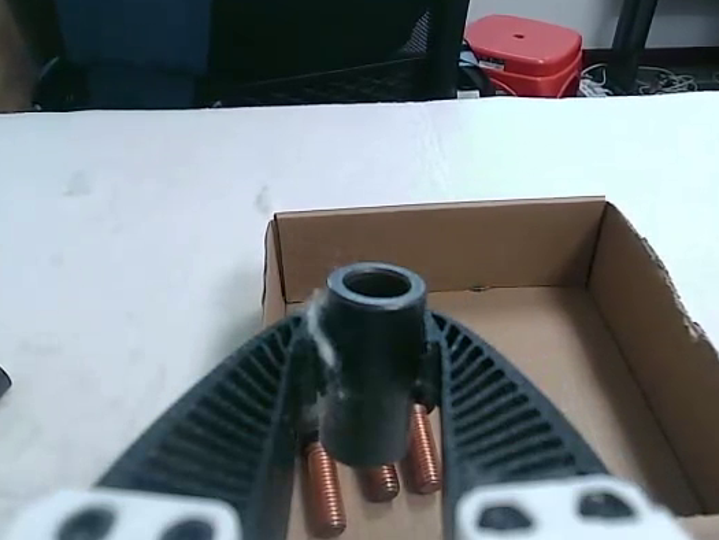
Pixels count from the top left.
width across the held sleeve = 0.020 meters
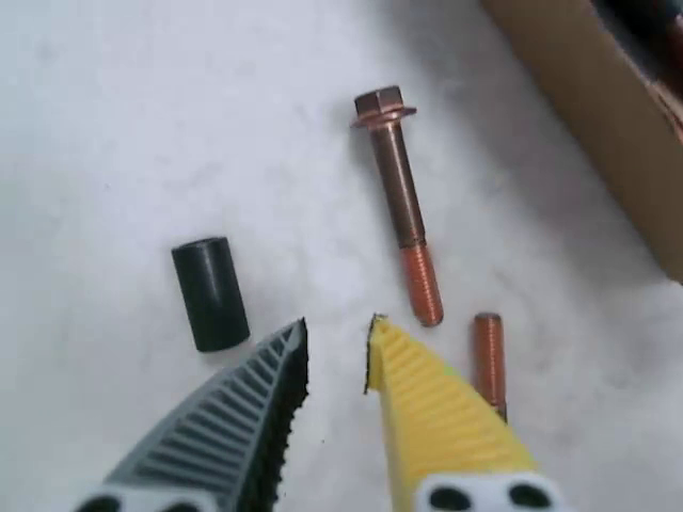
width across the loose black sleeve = 0.018 meters
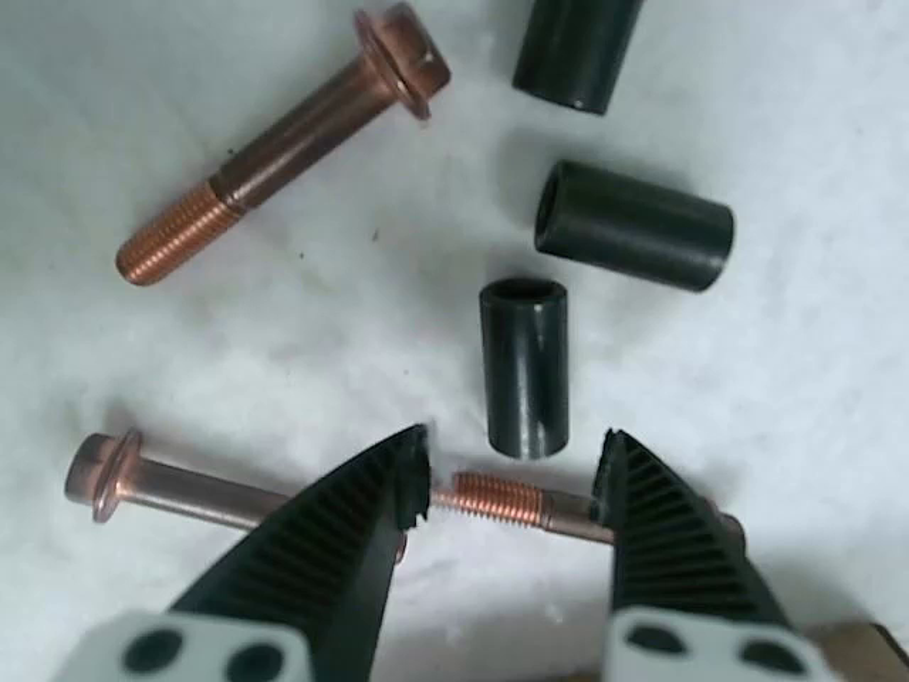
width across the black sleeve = 0.017 meters
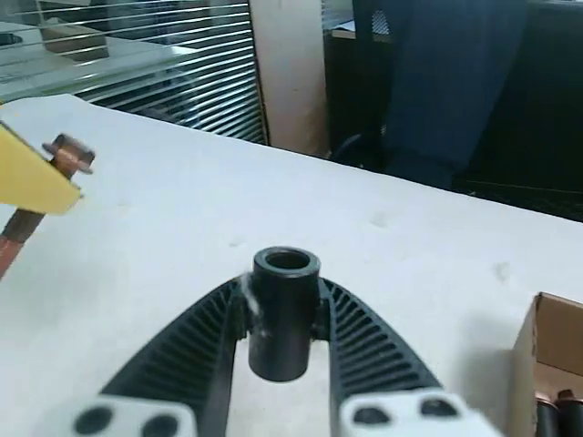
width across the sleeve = 0.020 meters
